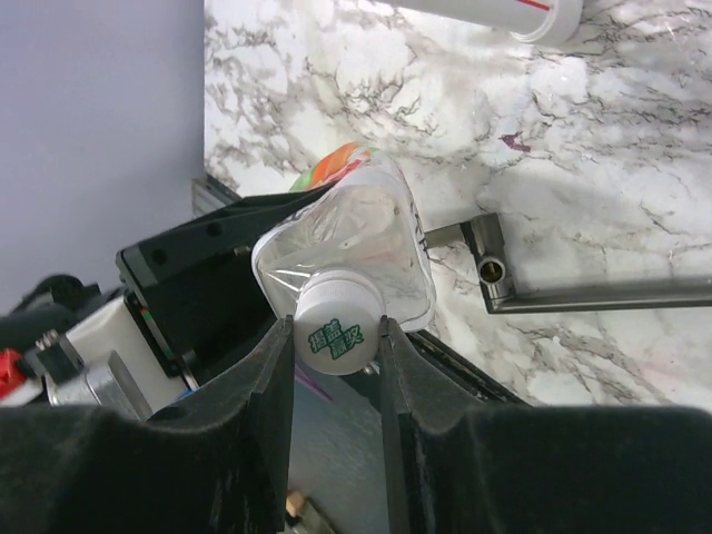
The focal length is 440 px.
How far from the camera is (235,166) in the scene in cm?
66.6

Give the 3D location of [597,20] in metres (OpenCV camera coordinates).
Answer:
(0.157, -0.164, 0.283)

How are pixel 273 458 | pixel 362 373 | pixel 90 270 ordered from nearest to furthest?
pixel 273 458 → pixel 362 373 → pixel 90 270

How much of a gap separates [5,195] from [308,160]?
43.0cm

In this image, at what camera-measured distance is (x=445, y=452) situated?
50mm

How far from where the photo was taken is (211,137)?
69.6cm

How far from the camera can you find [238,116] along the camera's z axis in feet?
2.05

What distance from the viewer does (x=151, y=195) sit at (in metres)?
0.73

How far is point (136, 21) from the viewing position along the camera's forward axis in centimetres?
60.5

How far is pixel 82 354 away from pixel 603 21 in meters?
0.35

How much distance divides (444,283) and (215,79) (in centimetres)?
47.4

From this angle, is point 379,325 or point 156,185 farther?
point 156,185

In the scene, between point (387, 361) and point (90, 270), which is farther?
point (90, 270)

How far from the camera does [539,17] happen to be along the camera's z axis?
25.4cm

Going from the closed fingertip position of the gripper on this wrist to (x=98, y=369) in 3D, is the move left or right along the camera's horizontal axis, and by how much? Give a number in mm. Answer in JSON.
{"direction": "left", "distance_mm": 99}

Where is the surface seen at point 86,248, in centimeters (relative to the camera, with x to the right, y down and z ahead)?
(-44.2, -3.5, 70.0)

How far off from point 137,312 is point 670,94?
1.094 ft

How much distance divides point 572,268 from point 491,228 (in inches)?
2.71

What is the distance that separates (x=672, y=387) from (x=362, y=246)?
10.43 inches

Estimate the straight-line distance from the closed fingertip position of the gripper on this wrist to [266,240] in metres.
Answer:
0.07

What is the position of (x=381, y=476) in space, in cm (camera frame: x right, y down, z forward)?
(2.9, 27.8, 58.5)

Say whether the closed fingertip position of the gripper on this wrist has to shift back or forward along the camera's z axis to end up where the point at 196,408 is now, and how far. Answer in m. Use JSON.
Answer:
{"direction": "back", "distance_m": 0.074}

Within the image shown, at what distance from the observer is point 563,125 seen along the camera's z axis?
0.31 metres

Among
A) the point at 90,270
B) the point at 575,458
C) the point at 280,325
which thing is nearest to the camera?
the point at 575,458

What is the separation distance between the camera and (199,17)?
25.78 inches

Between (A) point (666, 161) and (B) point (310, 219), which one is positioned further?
(A) point (666, 161)

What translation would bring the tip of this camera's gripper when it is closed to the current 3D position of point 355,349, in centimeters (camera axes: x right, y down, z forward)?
(0.5, 0.7, -0.5)
